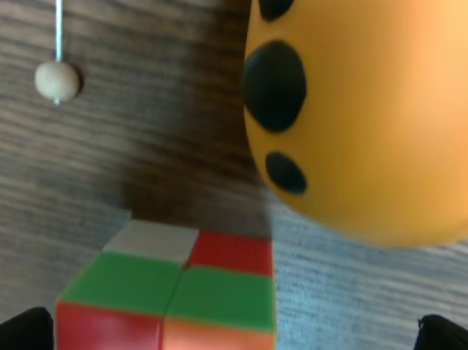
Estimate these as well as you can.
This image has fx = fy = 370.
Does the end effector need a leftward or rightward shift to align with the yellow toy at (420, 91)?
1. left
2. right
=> 2.
